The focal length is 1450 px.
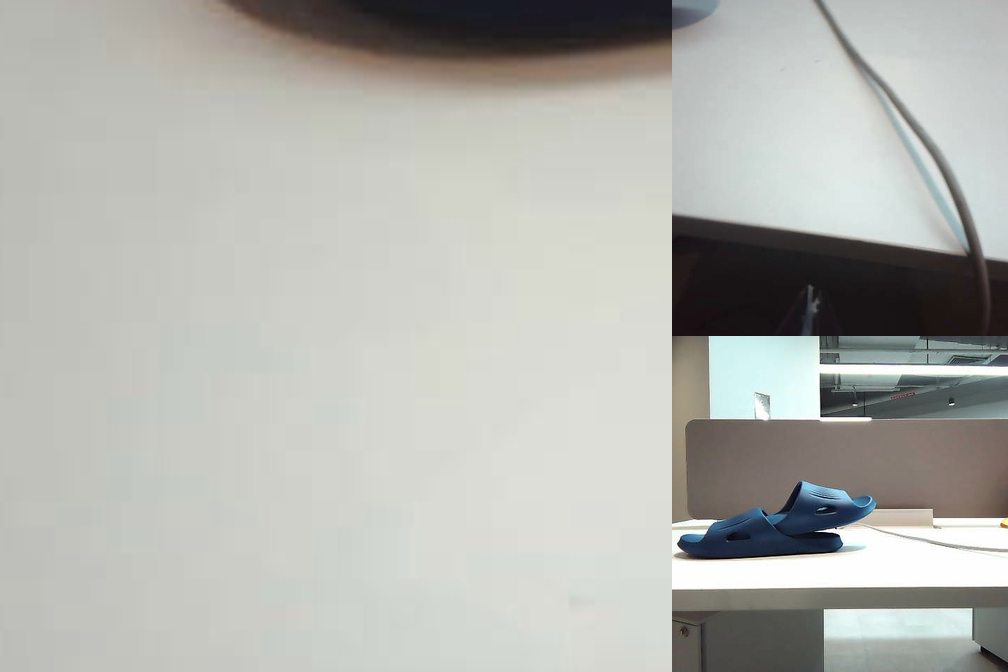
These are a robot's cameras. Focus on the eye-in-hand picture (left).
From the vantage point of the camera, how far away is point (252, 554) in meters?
0.208

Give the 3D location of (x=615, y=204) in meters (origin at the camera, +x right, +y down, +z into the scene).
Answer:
(0.049, -0.024, 0.255)

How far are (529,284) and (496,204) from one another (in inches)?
0.85

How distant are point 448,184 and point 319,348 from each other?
4.6cm

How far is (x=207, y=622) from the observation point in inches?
7.91

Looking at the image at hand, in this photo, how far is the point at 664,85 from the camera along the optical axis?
0.917 feet

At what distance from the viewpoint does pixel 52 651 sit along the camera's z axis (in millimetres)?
201

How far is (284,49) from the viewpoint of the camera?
29.8cm

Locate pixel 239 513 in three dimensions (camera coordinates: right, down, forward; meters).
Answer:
(-0.014, 0.025, 0.214)

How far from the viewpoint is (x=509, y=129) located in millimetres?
274

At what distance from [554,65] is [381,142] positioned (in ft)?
0.132

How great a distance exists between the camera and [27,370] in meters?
0.240

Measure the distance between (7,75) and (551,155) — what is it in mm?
107

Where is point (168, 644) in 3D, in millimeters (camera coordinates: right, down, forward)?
(-22, 41, 199)

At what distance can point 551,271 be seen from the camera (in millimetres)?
244

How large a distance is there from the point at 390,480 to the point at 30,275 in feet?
0.253

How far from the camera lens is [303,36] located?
0.302m
